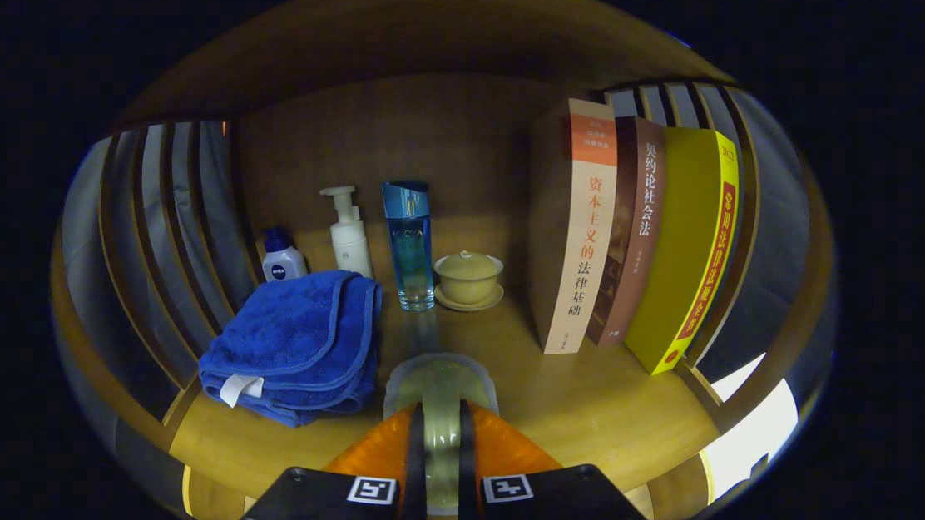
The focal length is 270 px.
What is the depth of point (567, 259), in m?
0.21
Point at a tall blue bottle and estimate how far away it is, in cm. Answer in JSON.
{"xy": [408, 245], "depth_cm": 31.3}
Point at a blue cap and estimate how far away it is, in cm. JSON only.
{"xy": [275, 240], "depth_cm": 32.0}
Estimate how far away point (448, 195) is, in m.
0.34
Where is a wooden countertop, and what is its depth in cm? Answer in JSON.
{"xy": [591, 400], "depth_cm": 20.3}
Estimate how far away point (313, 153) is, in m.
0.29
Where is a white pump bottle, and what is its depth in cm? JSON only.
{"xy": [348, 235], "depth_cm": 32.4}
